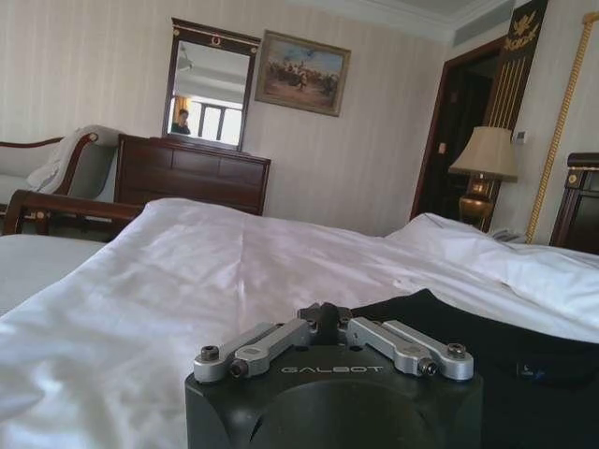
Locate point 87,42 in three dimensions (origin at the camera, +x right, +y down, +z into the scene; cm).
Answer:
(-175.6, -153.2, 299.8)

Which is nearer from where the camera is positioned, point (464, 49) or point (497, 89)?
point (497, 89)

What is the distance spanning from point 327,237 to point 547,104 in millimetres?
1957

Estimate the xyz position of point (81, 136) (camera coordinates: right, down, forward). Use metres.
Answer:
(-1.481, -0.628, 2.467)

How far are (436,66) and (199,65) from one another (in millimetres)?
2243

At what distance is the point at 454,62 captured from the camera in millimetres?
3397

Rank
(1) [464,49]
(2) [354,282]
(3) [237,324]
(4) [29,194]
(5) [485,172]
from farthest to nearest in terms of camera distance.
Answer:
(1) [464,49], (5) [485,172], (4) [29,194], (2) [354,282], (3) [237,324]

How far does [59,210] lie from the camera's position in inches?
54.63

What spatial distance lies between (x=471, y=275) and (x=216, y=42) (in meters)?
2.922

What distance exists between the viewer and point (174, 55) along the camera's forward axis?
10.070ft

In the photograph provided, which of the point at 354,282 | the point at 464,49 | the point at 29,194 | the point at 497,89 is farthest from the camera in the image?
the point at 464,49

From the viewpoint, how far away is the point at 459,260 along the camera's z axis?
4.108ft

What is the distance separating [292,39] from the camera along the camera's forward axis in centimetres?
327.9

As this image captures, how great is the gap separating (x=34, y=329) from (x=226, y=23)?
132.32 inches

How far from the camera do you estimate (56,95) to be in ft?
9.927

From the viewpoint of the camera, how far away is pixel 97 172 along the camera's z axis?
9.217 feet

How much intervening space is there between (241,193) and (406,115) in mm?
1839

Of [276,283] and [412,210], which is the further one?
[412,210]

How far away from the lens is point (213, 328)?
463mm

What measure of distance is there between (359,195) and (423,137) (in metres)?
0.869

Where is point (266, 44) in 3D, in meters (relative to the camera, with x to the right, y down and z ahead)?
(-0.312, -1.633, 3.243)

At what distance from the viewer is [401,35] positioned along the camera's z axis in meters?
3.466

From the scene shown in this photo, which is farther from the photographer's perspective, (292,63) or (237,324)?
(292,63)
